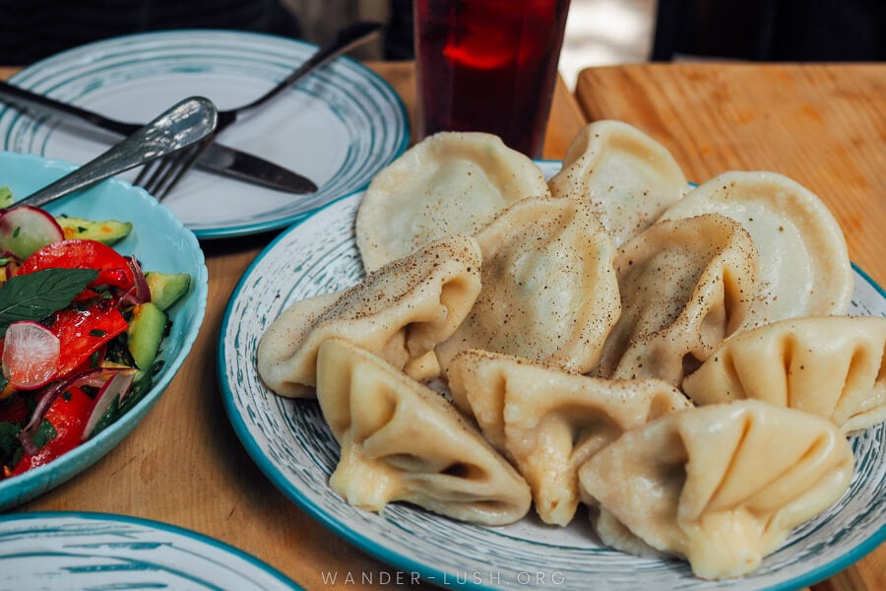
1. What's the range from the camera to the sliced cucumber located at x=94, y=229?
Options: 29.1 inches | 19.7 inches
19.7 inches
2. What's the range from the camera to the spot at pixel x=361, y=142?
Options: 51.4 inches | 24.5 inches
24.5 inches
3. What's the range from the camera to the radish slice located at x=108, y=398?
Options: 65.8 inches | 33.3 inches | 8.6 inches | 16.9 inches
16.9 inches
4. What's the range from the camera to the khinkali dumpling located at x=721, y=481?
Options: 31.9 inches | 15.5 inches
15.5 inches
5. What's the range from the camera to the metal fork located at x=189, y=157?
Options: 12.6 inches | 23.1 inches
23.1 inches
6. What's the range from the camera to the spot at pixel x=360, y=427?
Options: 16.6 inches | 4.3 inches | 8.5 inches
16.6 inches
